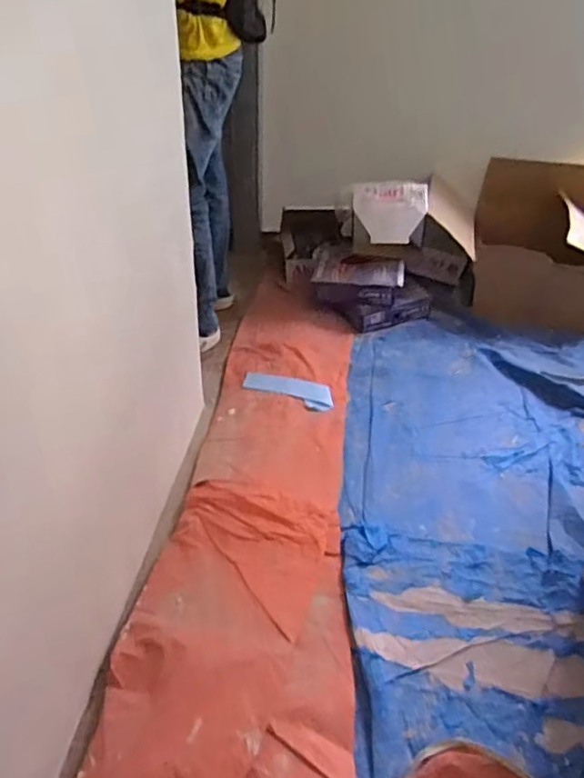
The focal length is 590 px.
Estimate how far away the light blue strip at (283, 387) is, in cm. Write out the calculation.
Opposite edges: (244, 379), (333, 401)
Real span ≈ 24.1 cm
Apparent span = √((333 - 244)² + (401 - 379)²) = 92 px
Distance from the camera = focal length · real span / apparent span = 590 · 24.1 / 92 = 154.6 cm
